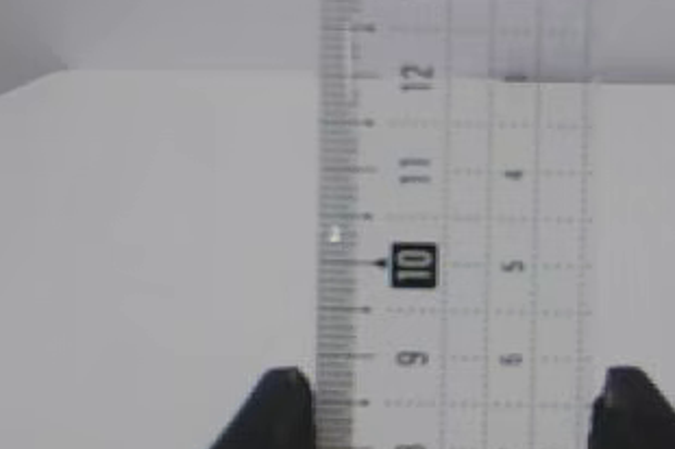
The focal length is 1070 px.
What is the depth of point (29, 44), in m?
1.006
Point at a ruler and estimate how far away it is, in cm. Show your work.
Pixel: (456, 380)
Opposite edges: (319, 235), (589, 237)
Span in the image = √((589 − 319)² + (237 − 235)²) = 270 px
True span ≈ 2.9 cm
Depth = focal length × true span / span in the image = 1070 × 2.9 / 270 = 11.5 cm
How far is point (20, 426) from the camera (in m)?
0.457
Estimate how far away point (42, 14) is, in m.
0.984
